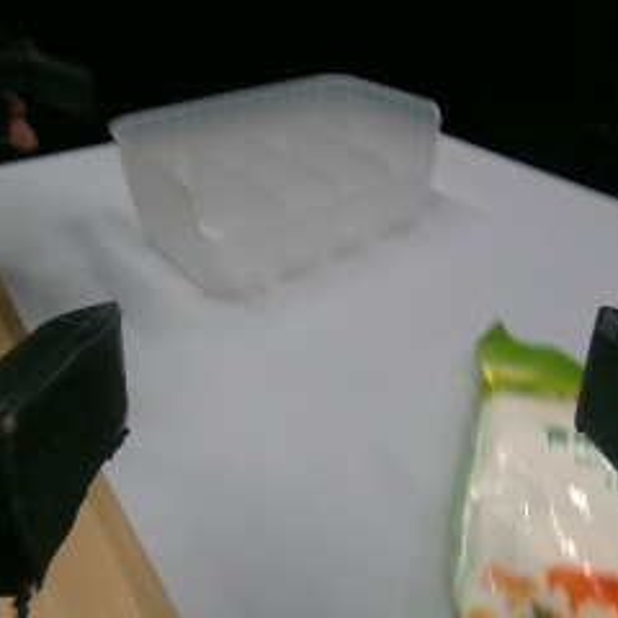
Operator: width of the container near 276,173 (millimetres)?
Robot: 246 millimetres
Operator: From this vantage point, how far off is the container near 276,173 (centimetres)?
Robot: 44.5 centimetres
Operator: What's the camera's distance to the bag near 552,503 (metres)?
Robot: 0.235 metres
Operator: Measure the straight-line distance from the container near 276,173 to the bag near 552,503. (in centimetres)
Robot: 30.9 centimetres
